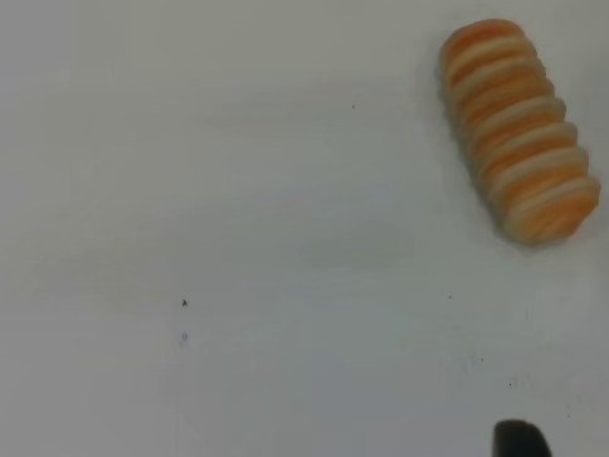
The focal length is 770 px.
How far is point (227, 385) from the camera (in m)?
0.43
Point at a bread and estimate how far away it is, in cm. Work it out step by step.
Pixel: (520, 131)
Endpoints: (469, 26), (560, 238)
Size in pixels = √((560 - 469)² + (238 - 26)²) = 231 px
True size ≈ 14.5 cm
Distance from the camera = focal length × true size / size in pixels = 770 × 14.5 / 231 = 48.3 cm
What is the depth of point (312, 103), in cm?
49.9
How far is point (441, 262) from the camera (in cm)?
46.5
